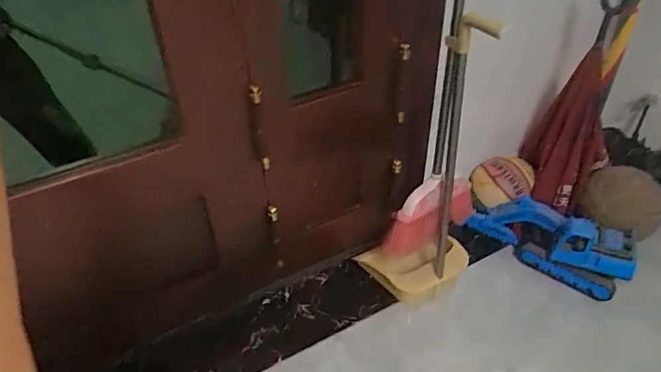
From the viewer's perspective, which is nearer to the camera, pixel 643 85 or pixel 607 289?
pixel 607 289

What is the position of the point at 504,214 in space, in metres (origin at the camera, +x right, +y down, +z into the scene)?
(0.512, 0.083, 1.484)

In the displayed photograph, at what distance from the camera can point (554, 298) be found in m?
1.47

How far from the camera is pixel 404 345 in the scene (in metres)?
1.35

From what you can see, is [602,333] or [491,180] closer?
[602,333]

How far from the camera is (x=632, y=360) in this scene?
1.22m

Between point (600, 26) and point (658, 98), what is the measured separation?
1.264 feet

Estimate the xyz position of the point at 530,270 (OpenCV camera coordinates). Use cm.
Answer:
(59.6, 25.1, 149.8)

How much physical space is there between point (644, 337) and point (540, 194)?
476 mm

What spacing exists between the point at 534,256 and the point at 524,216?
0.12 m

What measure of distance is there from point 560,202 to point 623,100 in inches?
17.36

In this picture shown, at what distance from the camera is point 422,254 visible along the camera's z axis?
1380 mm

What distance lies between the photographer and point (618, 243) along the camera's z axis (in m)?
1.33

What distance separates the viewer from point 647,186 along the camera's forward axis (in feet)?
4.65

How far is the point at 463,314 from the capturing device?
1363 millimetres

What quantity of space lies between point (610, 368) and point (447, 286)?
1.408 feet

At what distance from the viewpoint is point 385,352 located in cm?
134.6

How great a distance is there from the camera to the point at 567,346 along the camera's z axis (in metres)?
1.28

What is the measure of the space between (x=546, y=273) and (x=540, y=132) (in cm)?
43.0

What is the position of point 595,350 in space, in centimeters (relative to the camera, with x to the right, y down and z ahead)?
(66.1, 41.1, 125.8)

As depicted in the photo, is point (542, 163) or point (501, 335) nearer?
point (501, 335)
